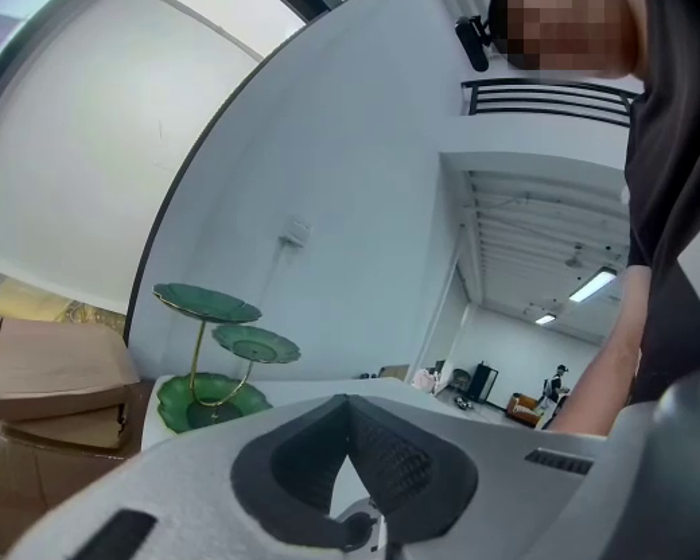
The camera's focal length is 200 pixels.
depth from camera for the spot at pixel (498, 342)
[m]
4.639 m
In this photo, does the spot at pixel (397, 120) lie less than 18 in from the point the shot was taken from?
nope
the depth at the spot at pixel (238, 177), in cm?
49.3 cm
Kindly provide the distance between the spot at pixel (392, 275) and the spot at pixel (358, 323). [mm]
372 mm
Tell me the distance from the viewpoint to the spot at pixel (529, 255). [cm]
238.3 cm
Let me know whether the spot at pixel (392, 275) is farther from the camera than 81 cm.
yep
